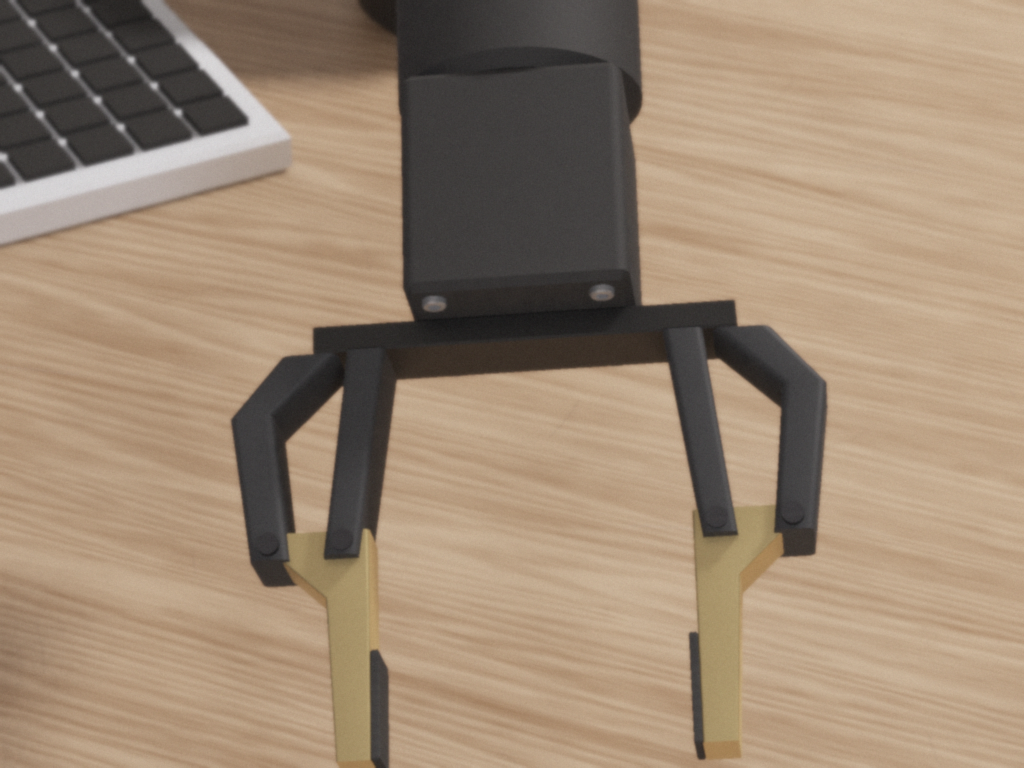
What is the distance between the surface at x=217, y=116 and the surface at x=45, y=738, measured point to point in centimeters?
around 26.8 cm
How far is the surface at x=344, y=170 from where the picture was taken in centimeters?
around 95.3 cm
Who is nearer to the camera, the surface at x=333, y=666 or the surface at x=217, y=116?
the surface at x=333, y=666
What is the distance between the surface at x=634, y=201 and the surface at x=344, y=170, measured point to point in centimeters?
around 31.0 cm
Depth estimate for the surface at x=45, y=738, please. (in centimeters)
around 73.7 cm
